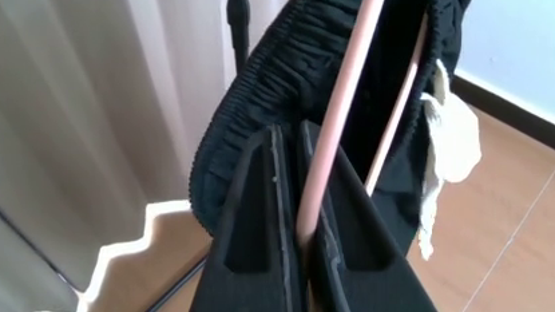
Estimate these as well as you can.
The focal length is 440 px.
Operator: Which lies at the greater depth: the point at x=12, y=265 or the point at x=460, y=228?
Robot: The point at x=460, y=228.
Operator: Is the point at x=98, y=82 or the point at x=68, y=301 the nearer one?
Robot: The point at x=98, y=82.
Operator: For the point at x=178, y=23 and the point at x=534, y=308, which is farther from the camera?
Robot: The point at x=534, y=308.
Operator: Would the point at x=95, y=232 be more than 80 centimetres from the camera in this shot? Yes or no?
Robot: Yes.
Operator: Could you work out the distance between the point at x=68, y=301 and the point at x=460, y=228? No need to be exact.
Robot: 112 centimetres.
